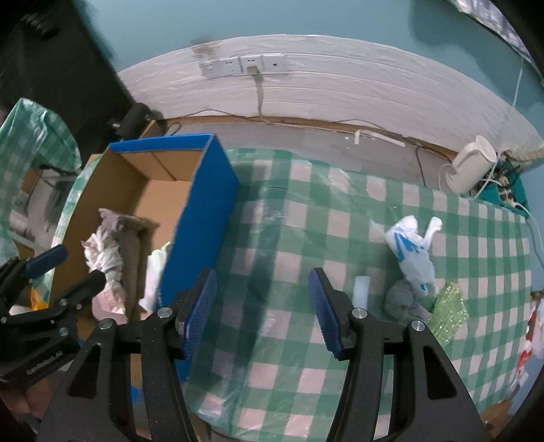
1. i need the depth for the green checked tablecloth located at (306, 374)
a: 0.126 m
b: 0.495 m
c: 0.314 m
d: 0.199 m
d
2. the camera and point (132, 114) more than 0.46 m apart?
a: Yes
b: No
a
3. The small white tube located at (361, 290) — depth?
a: 0.225 m
b: 0.364 m
c: 0.140 m
a
4. What's the depth to the white-and-blue plastic bag located at (411, 251)?
a: 0.093 m
b: 0.044 m
c: 0.195 m
d: 0.412 m
c
5. Measured from the camera, is point (172, 172) farther than point (241, 143)?
a: No
b: Yes
a
6. Which sits further from the lens, point (225, 50) or point (112, 197)?
a: point (112, 197)
b: point (225, 50)
b
